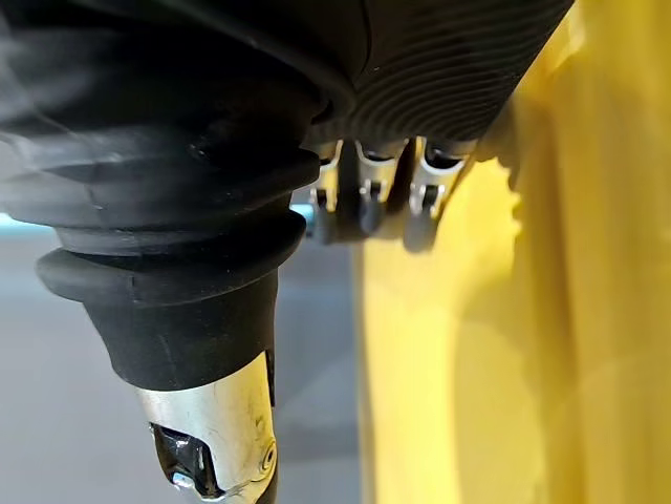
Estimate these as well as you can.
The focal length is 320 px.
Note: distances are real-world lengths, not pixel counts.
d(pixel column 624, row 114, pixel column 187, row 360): 4.9 inches
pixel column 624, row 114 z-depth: 3.2 inches
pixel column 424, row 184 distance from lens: 5.1 inches
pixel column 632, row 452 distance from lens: 3.3 inches
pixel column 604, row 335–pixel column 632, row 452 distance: 1.2 inches
